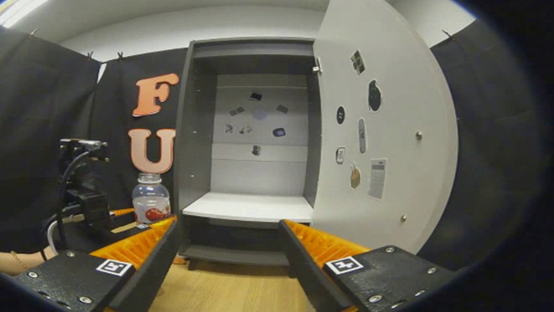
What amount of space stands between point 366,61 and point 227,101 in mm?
681

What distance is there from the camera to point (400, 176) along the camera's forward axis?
19.8 centimetres

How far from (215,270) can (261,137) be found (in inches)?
24.13

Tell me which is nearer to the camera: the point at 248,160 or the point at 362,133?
the point at 362,133

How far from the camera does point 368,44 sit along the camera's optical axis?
0.243 metres

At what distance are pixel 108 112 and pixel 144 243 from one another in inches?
50.53

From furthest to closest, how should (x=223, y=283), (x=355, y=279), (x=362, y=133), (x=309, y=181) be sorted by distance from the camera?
(x=309, y=181)
(x=223, y=283)
(x=362, y=133)
(x=355, y=279)

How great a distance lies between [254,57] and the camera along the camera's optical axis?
60.7 cm

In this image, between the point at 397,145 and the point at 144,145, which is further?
the point at 144,145

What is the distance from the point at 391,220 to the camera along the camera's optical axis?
19.9cm

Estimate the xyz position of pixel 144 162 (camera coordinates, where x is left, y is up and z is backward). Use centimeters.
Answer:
(72.4, -4.9, -96.3)

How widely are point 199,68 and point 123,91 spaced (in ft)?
2.497

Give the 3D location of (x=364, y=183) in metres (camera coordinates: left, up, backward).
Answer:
(-0.132, -0.046, -0.286)

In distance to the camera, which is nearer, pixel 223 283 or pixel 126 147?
pixel 223 283

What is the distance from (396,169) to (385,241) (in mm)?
94

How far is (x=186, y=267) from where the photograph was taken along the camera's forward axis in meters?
0.576

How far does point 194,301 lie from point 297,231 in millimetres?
541

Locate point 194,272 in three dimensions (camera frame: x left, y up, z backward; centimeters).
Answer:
(25.0, -46.1, -56.1)

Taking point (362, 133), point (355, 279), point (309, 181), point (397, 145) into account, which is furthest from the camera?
point (309, 181)

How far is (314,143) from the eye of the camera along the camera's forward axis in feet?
2.295

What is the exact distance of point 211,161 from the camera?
824 mm

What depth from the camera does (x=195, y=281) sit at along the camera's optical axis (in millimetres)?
508

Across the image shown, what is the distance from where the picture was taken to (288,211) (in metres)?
0.647
